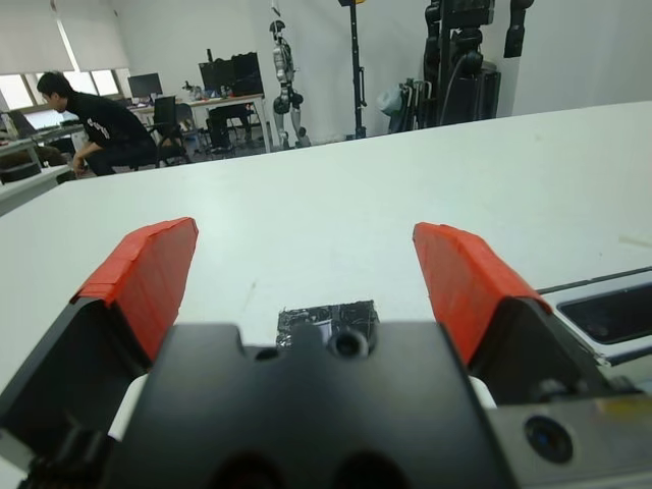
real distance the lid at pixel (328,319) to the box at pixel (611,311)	14 cm
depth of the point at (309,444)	4 cm
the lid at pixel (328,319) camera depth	17 cm
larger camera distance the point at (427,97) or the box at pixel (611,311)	the point at (427,97)
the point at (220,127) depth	393 cm
